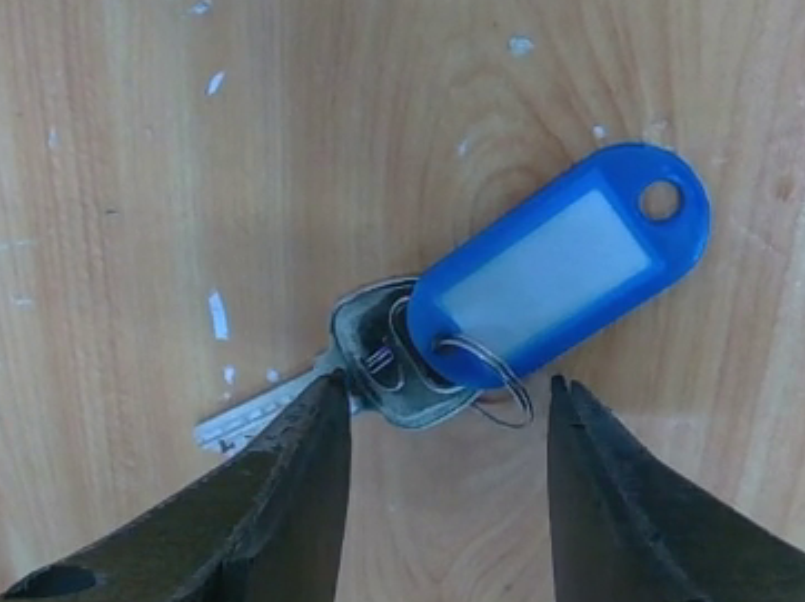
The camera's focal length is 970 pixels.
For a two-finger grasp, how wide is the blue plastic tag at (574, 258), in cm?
Close to 2.1 centimeters.
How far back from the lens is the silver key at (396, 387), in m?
About 0.150 meters from the camera.
